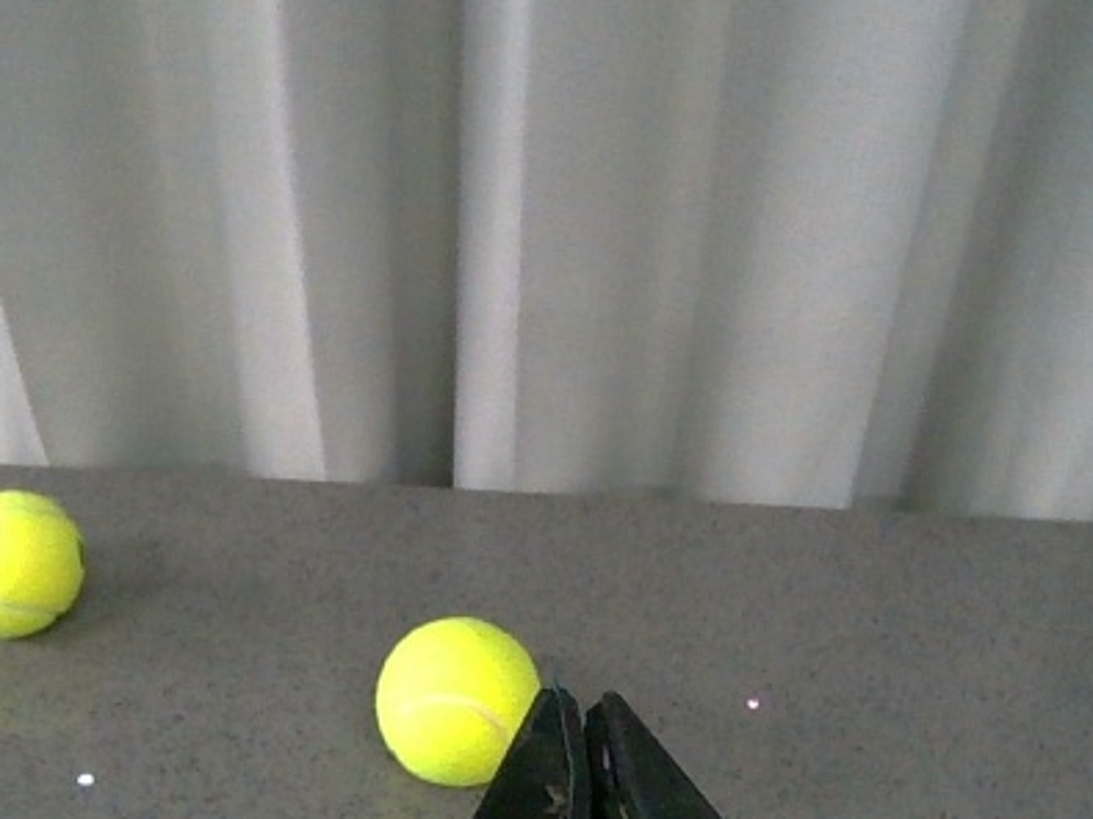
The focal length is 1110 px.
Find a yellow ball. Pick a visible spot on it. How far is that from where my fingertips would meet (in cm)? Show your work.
Where the fingertips would meet: pixel (552, 723), depth: about 10.0 cm
Yellow ball: pixel (6, 560), depth: about 50.0 cm
Forward = object depth - fingertip depth = 50.0 - 10.0 = 40.0 cm
Right of the fingertips: about -21.7 cm
Down from the fingertips: about 1.6 cm
Straight-line distance = sqrt(forward^2 + right^2 + down^2) = sqrt(40.0^2 + (-21.7)^2 + 1.6^2) = 45.5 cm
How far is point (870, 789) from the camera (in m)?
0.463
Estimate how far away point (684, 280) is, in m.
0.600
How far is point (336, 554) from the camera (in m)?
0.598
